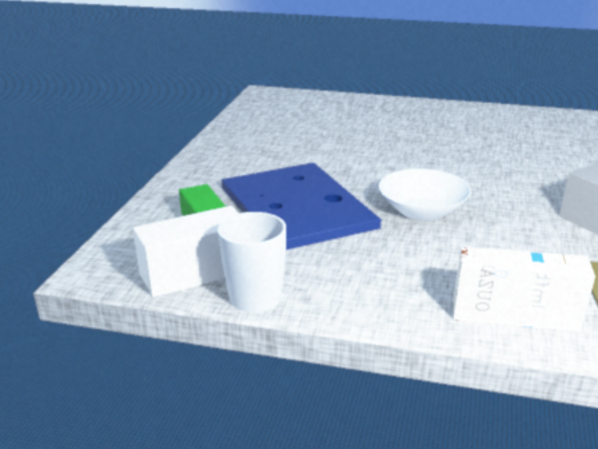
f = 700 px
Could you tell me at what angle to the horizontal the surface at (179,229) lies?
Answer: 0°.
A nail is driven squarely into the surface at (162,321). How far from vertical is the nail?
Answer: 90°.
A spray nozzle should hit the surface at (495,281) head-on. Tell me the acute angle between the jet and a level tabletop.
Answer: 0°.
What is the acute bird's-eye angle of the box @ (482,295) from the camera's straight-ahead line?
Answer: 80°.
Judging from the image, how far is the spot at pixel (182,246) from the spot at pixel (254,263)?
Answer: 7.0 cm.
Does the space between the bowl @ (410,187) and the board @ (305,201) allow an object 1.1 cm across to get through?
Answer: Yes.
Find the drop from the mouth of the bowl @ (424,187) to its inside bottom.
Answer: 2.2 cm.
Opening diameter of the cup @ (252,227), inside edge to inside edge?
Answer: 4.7 cm.
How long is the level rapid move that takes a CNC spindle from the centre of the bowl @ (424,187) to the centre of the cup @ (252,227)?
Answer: 21.5 cm.
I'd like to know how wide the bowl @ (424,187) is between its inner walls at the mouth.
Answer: 8.4 cm.
